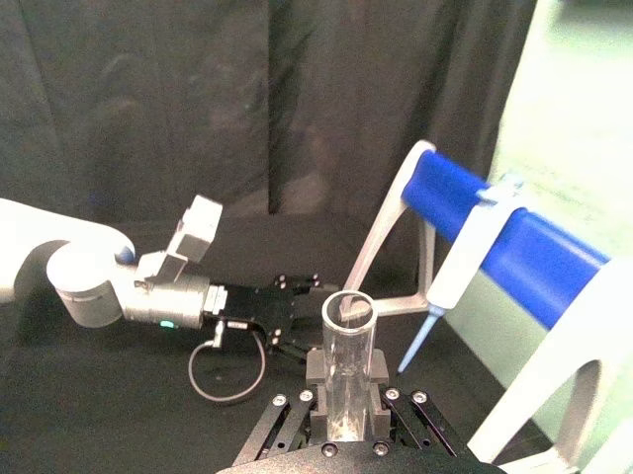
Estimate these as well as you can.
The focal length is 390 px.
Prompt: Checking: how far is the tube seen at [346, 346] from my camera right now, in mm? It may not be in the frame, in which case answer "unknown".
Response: Roughly 149 mm.

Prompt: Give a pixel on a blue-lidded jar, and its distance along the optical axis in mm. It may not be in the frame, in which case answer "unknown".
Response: unknown

